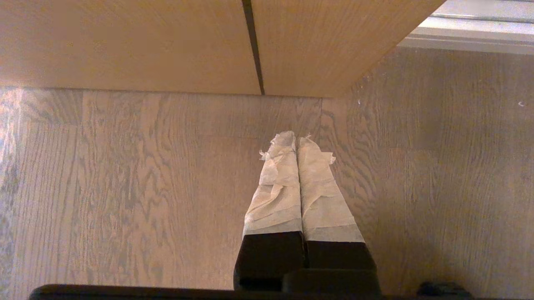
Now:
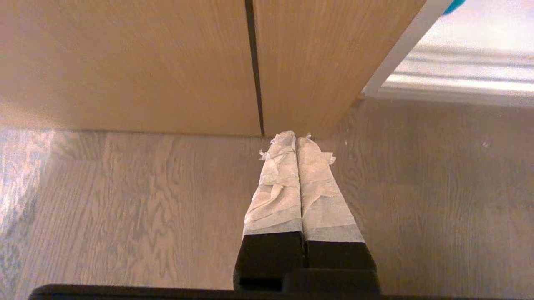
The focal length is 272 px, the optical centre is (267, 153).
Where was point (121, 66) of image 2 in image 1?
[65, 19]
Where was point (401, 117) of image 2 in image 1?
[425, 71]
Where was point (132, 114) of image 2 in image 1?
[104, 73]
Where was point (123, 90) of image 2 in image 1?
[82, 48]
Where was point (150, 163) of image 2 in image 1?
[136, 126]
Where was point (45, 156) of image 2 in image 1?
[16, 118]
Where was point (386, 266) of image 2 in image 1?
[393, 236]
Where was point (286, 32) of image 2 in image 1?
out of view
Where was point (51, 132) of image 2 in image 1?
[19, 91]
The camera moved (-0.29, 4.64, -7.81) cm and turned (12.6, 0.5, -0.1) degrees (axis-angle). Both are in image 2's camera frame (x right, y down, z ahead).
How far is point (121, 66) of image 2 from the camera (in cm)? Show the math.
In image 1: (65, 19)
Lens distortion: small
Without the rotation = (65, 19) rotated by (-12.6, -0.5, 0.1) degrees = (77, 86)
Parallax in x = 77 - 121 = -44 px
Pixels from centre = 77 - 267 = -190 px
Depth = (focal length · move right - pixels from centre · move ahead) / parallax = (272 · (-0.29) - (-190) · (-7.81)) / (-44) = (-78.88 - 1483.9) / (-44) = -1562.78 / (-44) = 35.5 cm
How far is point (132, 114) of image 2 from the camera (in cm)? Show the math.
In image 1: (104, 73)
Lens distortion: small
Without the rotation = (104, 73) rotated by (-12.6, -0.5, 0.1) degrees = (107, 134)
Parallax in x = 107 - 132 = -25 px
Pixels from centre = 107 - 267 = -160 px
Depth = (focal length · move right - pixels from centre · move ahead) / parallax = (272 · (-0.29) - (-160) · (-7.81)) / (-25) = (-78.88 - 1249.6) / (-25) = -1328.48 / (-25) = 53.1 cm
